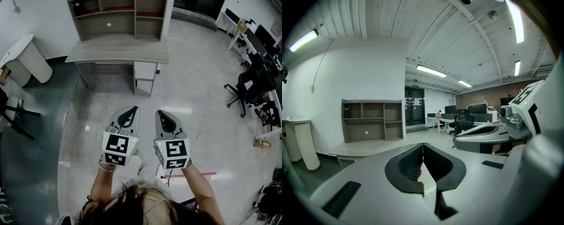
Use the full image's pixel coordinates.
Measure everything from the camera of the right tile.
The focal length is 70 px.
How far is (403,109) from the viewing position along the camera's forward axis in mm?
1078

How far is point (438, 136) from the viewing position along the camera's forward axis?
108.23 inches

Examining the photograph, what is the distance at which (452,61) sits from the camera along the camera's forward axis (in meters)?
1.936

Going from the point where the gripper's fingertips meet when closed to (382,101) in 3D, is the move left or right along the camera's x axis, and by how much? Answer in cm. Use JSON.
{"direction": "left", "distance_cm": 53.6}

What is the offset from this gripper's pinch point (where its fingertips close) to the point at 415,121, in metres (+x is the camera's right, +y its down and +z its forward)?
(-0.464, 0.554, 3.958)

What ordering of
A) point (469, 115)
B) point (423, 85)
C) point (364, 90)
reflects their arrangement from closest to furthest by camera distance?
point (364, 90)
point (469, 115)
point (423, 85)

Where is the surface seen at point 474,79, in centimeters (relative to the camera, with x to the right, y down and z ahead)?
(301.0, -188.3, 305.5)

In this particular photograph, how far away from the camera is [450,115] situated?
2.542 m

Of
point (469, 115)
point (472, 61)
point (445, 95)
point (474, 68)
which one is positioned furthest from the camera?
point (445, 95)

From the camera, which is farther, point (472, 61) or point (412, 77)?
point (412, 77)

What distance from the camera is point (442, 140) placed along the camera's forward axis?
2.290 meters

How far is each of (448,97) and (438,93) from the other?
1027 mm

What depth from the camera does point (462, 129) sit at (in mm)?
1439

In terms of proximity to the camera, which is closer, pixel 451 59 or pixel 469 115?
pixel 469 115

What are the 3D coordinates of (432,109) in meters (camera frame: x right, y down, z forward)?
(0.664, -0.142, 4.477)

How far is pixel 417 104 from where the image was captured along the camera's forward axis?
4.177m

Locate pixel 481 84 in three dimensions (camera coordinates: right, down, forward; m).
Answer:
(4.061, -1.887, 3.545)

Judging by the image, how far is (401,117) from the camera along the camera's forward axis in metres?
0.953

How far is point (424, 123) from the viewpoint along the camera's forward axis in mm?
4307

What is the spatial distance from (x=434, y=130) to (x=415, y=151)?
148.80 inches

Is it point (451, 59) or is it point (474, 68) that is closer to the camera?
point (451, 59)

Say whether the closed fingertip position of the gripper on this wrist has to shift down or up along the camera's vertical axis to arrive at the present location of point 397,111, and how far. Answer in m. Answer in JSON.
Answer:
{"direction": "up", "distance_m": 0.052}

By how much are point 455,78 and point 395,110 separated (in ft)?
11.162

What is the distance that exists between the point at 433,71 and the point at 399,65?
1270 millimetres

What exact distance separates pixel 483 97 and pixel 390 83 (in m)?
5.439

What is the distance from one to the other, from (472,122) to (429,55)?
224.6cm

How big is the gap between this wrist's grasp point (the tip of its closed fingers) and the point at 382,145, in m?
0.823
